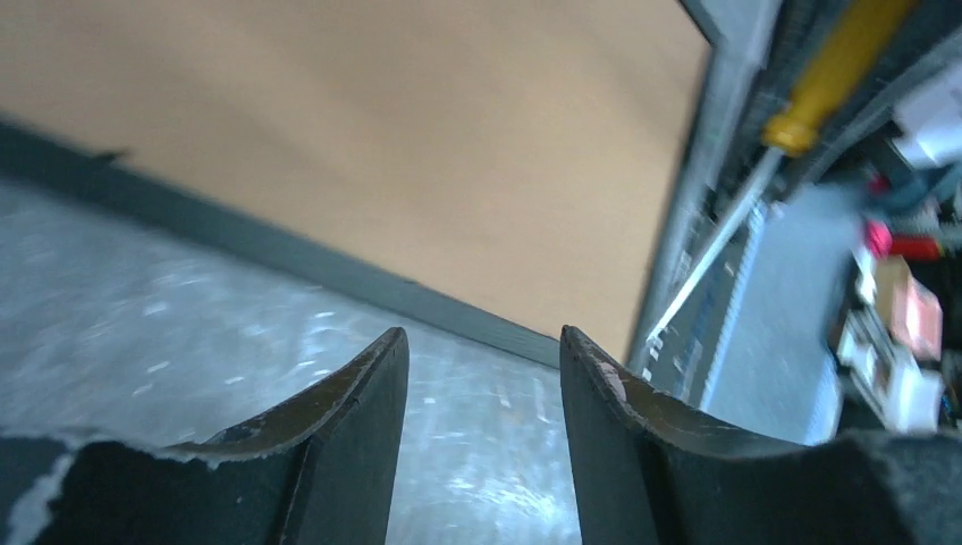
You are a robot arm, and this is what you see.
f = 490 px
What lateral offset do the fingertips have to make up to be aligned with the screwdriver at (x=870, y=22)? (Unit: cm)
11.2 centimetres to the right

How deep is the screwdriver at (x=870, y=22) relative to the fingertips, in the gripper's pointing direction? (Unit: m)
0.063 metres

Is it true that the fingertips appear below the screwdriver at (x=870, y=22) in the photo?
yes

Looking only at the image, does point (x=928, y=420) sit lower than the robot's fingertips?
yes

